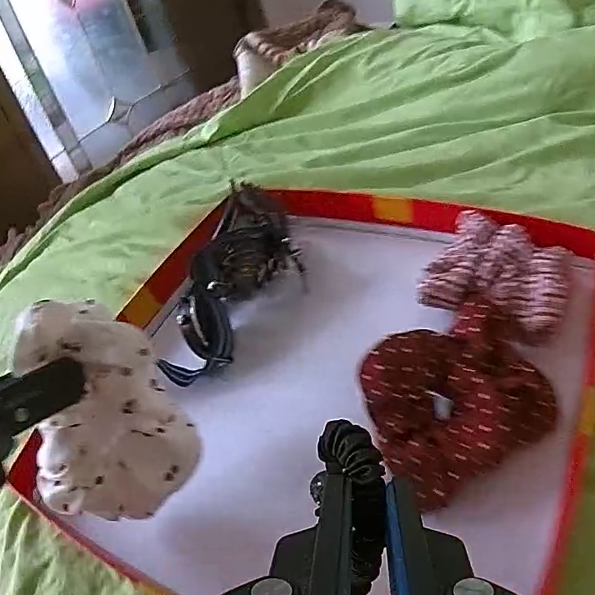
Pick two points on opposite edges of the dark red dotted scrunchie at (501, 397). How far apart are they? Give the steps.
Actual size ≈ 7.1 cm
Opposite edges: (408, 330), (496, 466)
Size in pixels = sqrt((496 - 408)^2 + (466 - 330)^2) = 162 px
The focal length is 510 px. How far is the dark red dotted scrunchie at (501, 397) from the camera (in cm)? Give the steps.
Depth = focal length * actual size / size in pixels = 510 * 7.1 / 162 = 22.4 cm
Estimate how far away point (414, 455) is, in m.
0.201
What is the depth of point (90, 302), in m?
0.186
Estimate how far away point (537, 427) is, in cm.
21.5
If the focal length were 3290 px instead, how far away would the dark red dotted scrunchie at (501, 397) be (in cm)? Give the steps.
Depth = focal length * actual size / size in pixels = 3290 * 7.1 / 162 = 144.2 cm
